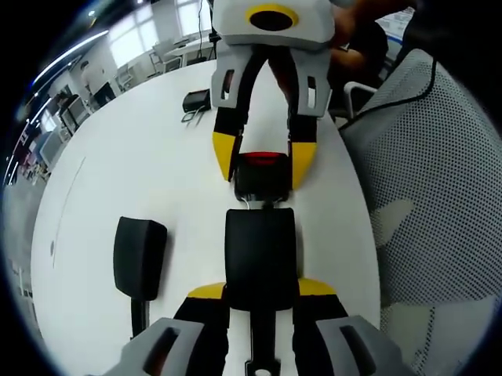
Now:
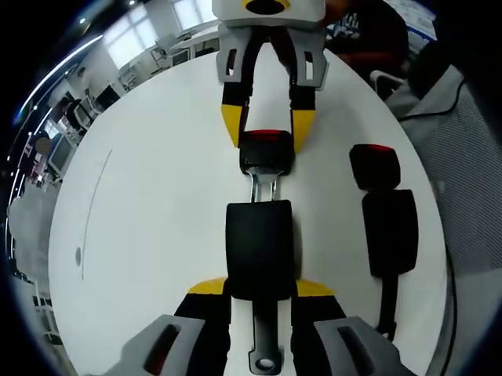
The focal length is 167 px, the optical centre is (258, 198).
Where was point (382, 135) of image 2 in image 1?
hidden
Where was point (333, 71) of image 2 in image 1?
hidden
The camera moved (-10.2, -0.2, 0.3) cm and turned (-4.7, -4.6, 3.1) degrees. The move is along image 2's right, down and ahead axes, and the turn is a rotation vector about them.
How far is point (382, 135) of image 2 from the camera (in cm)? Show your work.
In image 1: hidden, so can't triangulate
Depth by eye ≈ 16.9 cm
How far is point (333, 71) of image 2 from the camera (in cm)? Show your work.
In image 1: hidden, so can't triangulate
Depth by eye ≈ 24.2 cm
